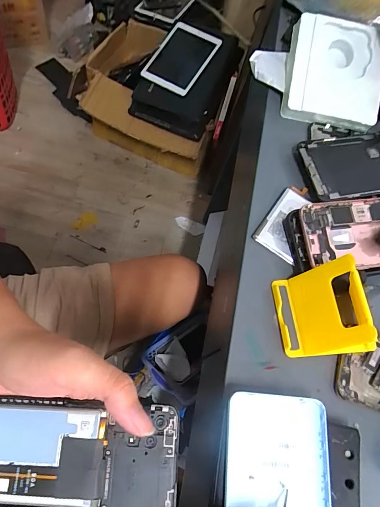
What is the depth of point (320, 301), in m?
0.234
